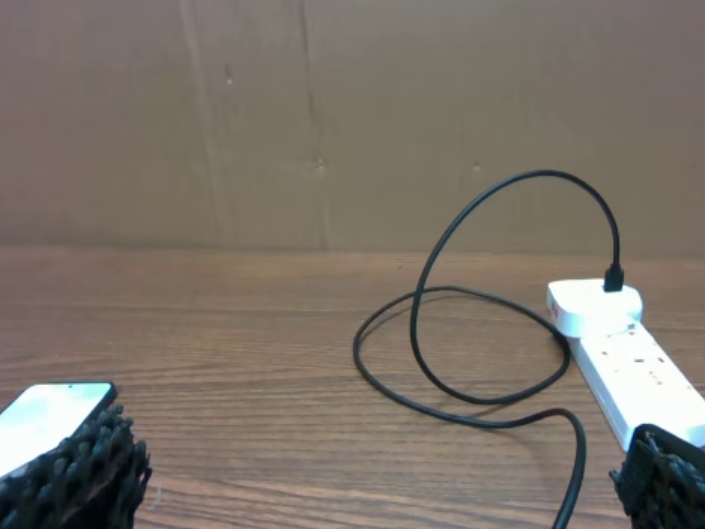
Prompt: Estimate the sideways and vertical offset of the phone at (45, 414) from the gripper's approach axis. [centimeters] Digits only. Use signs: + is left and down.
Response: 26, 18

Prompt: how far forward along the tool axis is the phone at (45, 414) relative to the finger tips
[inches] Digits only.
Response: 8

